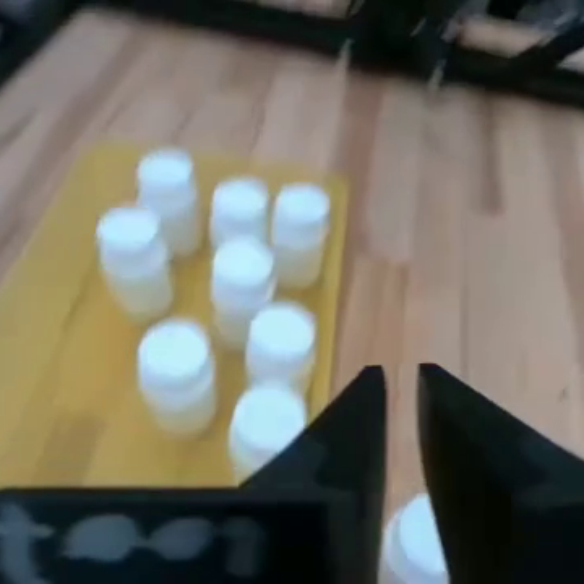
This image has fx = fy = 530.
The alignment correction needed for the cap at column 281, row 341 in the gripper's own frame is 5.3 cm to the left and 6.3 cm down.
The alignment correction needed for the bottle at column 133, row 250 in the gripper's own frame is 14.3 cm to the left and 2.4 cm down.
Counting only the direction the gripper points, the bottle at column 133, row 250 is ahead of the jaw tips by 20.1 cm.
